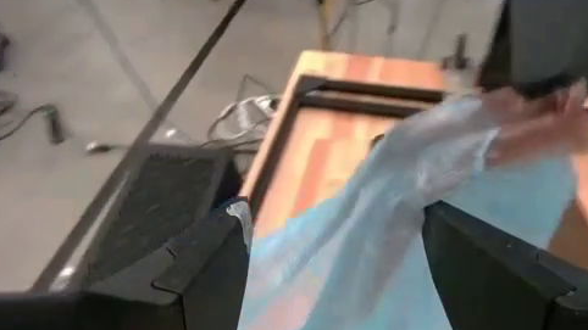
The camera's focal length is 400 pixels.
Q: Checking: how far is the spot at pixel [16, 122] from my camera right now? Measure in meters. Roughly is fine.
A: Depth: 2.10 m.
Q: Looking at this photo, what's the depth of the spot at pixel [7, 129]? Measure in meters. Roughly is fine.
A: Close to 2.07 m.
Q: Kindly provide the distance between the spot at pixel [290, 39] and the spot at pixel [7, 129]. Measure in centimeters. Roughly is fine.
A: Just about 159 cm.
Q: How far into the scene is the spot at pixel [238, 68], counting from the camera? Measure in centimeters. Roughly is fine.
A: The depth is 220 cm.
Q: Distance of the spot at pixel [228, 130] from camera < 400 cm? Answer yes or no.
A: yes
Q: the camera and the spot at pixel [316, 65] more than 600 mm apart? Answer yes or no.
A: yes
